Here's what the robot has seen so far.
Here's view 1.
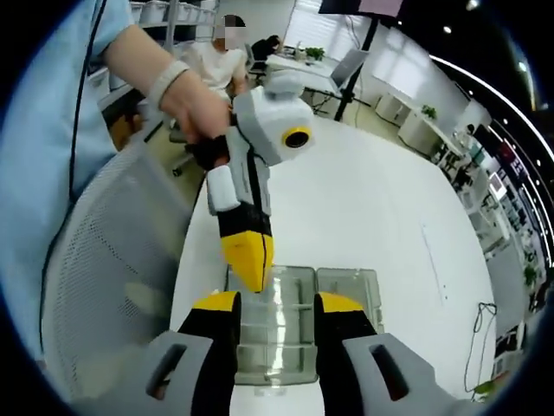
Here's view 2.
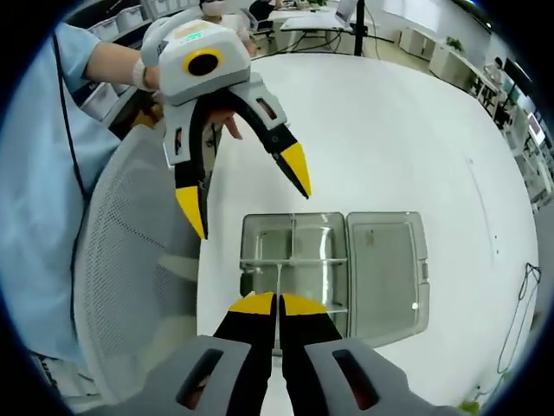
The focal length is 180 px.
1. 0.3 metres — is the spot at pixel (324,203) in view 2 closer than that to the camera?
Yes.
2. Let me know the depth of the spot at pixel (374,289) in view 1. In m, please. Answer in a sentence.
That's 0.248 metres.
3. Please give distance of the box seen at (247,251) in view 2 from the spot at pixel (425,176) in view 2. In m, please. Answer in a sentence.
The distance is about 0.323 metres.
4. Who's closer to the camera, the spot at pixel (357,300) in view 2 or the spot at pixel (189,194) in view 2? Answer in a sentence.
The spot at pixel (189,194) in view 2 is nearer.
